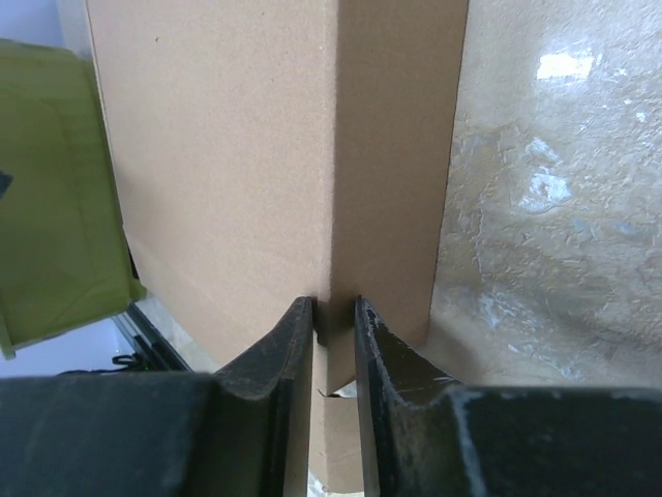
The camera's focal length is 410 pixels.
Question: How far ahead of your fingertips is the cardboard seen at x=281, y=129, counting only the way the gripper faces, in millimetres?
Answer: Looks like 36 millimetres.

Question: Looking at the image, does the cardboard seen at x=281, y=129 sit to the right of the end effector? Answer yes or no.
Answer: no

